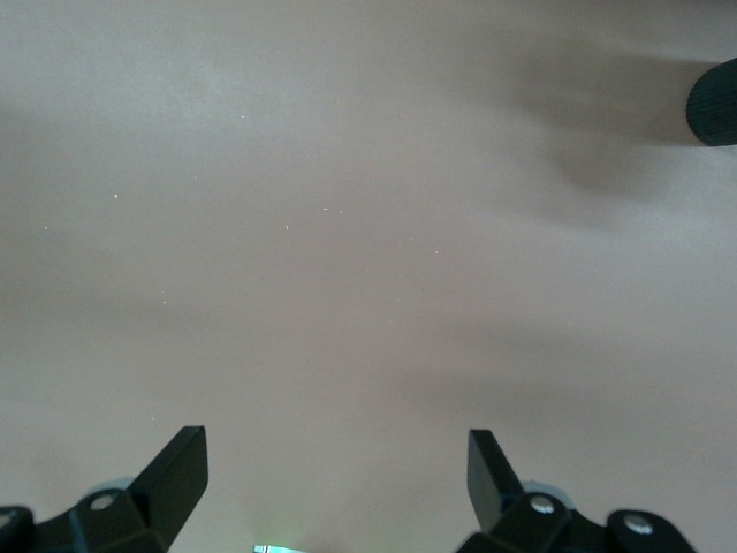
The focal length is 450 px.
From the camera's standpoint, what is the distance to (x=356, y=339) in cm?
59.0

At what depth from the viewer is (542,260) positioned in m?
0.57

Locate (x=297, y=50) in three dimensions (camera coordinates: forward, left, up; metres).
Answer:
(0.524, 0.087, 0.270)

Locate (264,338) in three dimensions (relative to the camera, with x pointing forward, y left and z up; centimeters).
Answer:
(59.1, 14.2, -7.9)

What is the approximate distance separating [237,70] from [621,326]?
0.58m

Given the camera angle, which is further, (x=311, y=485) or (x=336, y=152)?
(x=311, y=485)

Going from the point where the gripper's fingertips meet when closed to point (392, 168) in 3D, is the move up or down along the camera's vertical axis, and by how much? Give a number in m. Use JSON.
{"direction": "up", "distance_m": 0.195}

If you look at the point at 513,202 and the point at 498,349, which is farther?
the point at 498,349

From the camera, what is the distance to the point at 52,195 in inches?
21.99

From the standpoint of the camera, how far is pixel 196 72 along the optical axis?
530mm

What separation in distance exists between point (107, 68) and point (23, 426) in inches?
19.63

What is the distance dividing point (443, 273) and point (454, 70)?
0.803ft

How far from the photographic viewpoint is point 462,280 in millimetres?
573

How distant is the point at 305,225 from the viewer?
562 millimetres

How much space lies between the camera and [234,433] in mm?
617

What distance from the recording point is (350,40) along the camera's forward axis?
52.2 centimetres

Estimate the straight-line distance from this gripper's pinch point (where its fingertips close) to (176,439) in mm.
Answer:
57

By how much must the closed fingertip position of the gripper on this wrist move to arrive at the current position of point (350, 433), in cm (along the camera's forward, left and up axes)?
(45.2, 1.8, -15.5)

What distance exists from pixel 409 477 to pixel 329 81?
53.6 centimetres

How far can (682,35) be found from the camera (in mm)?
518

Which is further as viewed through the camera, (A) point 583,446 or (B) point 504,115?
(A) point 583,446

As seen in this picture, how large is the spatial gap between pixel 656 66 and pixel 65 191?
741mm

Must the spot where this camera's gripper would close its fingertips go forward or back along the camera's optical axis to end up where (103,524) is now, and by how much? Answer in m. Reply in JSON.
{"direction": "back", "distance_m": 0.065}

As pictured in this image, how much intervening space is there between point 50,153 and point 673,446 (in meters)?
0.91

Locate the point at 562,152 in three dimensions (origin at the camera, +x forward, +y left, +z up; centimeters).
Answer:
(54.3, -23.4, 15.4)
